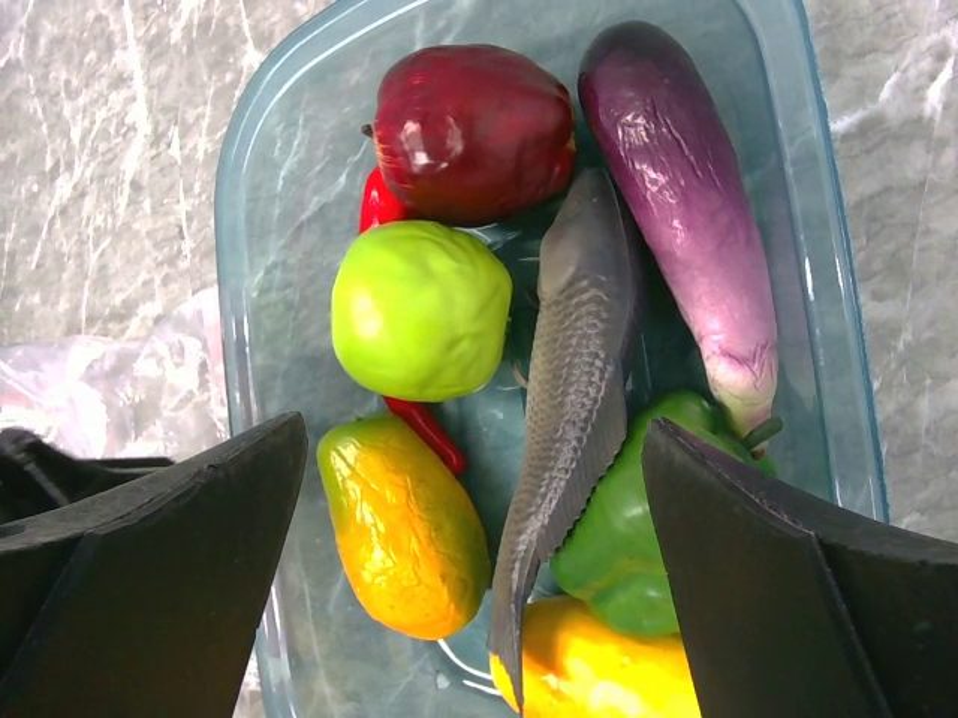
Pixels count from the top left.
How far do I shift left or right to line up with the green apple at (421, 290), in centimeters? Probably 2.1 cm left.
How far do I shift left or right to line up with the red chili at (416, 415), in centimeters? Probably 3.3 cm left.
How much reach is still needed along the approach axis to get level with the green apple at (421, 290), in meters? It's 0.079 m.
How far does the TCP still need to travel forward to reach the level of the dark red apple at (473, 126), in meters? That'd be 0.130 m.
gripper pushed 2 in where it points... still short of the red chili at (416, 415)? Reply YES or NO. YES.
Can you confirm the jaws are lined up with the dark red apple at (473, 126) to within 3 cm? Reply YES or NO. YES.
